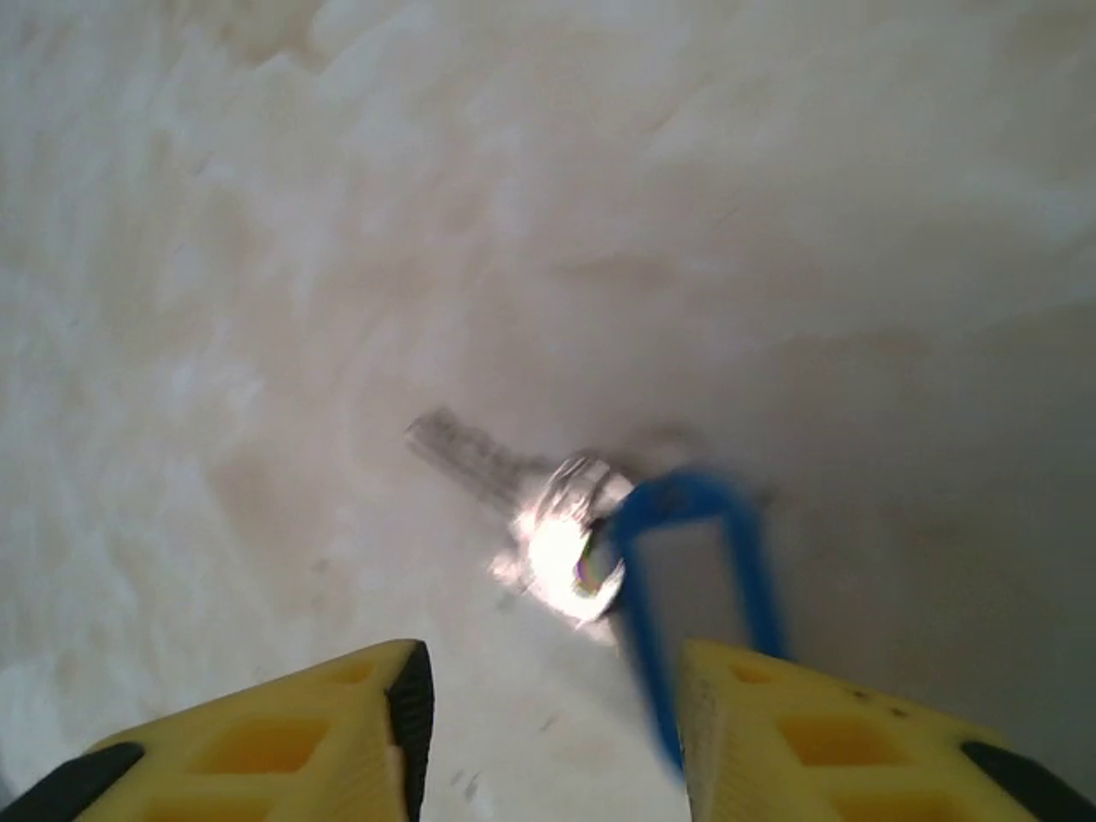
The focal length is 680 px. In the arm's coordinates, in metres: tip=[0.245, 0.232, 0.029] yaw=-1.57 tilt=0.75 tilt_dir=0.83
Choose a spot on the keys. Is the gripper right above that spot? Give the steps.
Keys: pixel (574, 533)
Where the gripper would land: (615, 640)
Error right in the image ≈ -0.007 m
Error up in the image ≈ 0.016 m
Image right, in the arm's axes = (cos(yaw), sin(yaw)) = (cos(-1.57), sin(-1.57)) = (0.001, -1.000)
Image up, in the arm's axes = (-sin(yaw), cos(yaw)) = (1.000, 0.001)
Move = error right × image right + error up × image up = -0.007 × (0.001, -1.000) + 0.016 × (1.000, 0.001) = (0.016, 0.007) m
Target = tip + move = (0.245, 0.232) + (0.016, 0.007) = (0.261, 0.239) m
Length of the move = √(0.016² + 0.007²) = 0.017 m
Lined up (within 0.02 m)? 0.017 < 0.02, so yes
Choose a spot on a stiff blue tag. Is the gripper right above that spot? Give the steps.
Stiff blue tag: pixel (637, 507)
Where the gripper would land: (615, 640)
Error right in the image ≈ 0.004 m
Error up in the image ≈ 0.021 m
Image right, in the arm's axes = (cos(yaw), sin(yaw)) = (cos(-1.57), sin(-1.57)) = (0.001, -1.000)
Image up, in the arm's axes = (-sin(yaw), cos(yaw)) = (1.000, 0.001)
Move = error right × image right + error up × image up = 0.004 × (0.001, -1.000) + 0.021 × (1.000, 0.001) = (0.021, -0.004) m
Target = tip + move = (0.245, 0.232) + (0.021, -0.004) = (0.266, 0.228) m
Length of the move = √(0.021² + (-0.004)²) = 0.021 m
Lined up (within 0.02 m)? 0.021 ≥ 0.02, so no
